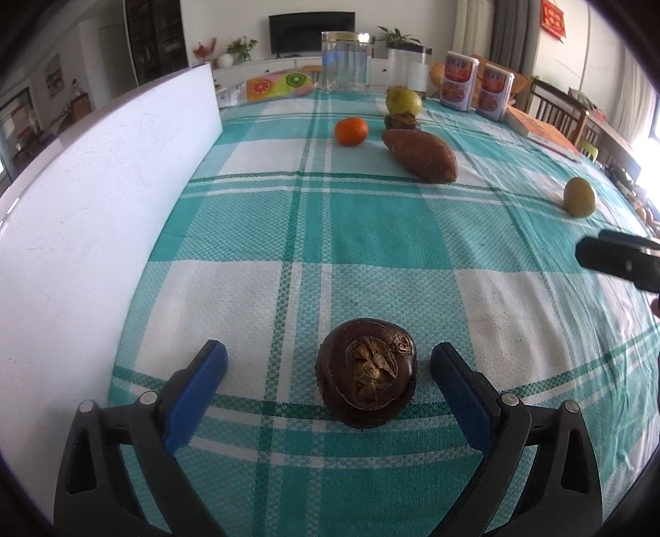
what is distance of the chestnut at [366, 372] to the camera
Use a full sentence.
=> Seen from the camera, the chestnut at [366, 372] lies at a depth of 8.6 cm.
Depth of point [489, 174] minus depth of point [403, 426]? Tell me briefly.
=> Relative to point [403, 426], point [489, 174] is further back by 12.3 cm.
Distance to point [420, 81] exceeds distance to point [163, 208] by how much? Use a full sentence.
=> Subtracting the depth of point [163, 208] from that of point [420, 81] gives 18.4 cm.
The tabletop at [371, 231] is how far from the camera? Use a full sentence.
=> Relative to the camera, the tabletop at [371, 231] sits at a depth of 15.7 cm.
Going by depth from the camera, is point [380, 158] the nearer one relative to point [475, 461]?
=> No
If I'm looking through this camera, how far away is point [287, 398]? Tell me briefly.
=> The camera depth at point [287, 398] is 9.9 cm.
